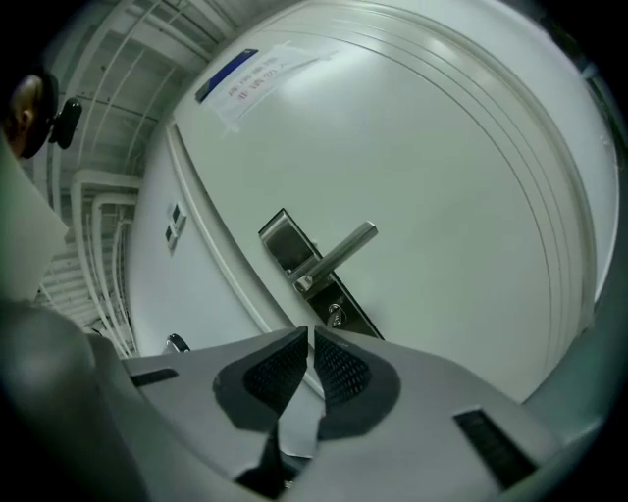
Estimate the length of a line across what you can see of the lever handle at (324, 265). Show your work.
Actual span ≈ 13.1 cm
Endpoints: (296, 290), (374, 225)
Span in the image = √((374 - 296)² + (290 - 225)²) = 102 px
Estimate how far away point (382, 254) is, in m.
0.224
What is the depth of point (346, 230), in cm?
23.6
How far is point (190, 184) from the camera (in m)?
0.372
